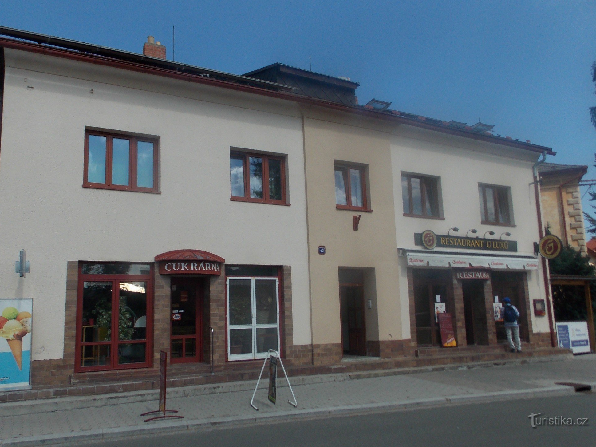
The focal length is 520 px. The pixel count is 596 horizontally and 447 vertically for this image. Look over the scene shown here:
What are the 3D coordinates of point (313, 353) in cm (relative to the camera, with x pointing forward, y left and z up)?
(1309, -38, -329)

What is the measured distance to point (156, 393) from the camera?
33.5ft

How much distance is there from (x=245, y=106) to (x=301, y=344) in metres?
6.21

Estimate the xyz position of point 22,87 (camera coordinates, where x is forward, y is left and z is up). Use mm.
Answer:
(10763, 5656, 2791)

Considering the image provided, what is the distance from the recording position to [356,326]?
15.2 m

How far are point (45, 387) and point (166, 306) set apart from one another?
277 centimetres

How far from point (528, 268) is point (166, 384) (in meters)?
12.8

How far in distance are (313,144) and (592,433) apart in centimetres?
942

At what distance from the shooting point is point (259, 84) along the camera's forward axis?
14.6 metres

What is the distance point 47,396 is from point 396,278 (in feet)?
30.3

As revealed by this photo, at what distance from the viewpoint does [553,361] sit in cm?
1652

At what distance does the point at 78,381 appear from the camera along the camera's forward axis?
404 inches

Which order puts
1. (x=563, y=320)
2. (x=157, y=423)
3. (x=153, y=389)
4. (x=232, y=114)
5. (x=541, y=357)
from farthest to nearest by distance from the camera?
1. (x=563, y=320)
2. (x=541, y=357)
3. (x=232, y=114)
4. (x=153, y=389)
5. (x=157, y=423)

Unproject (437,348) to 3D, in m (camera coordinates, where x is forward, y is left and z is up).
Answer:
(15.39, -4.20, -3.75)

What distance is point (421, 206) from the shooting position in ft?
53.2

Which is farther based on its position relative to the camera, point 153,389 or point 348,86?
point 348,86

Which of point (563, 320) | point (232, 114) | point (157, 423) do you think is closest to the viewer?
point (157, 423)

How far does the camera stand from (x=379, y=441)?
276 inches

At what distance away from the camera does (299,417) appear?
8977mm

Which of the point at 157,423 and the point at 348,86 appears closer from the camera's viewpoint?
the point at 157,423

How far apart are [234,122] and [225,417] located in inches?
288

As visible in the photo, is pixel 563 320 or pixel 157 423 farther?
pixel 563 320

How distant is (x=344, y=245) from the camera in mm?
14089
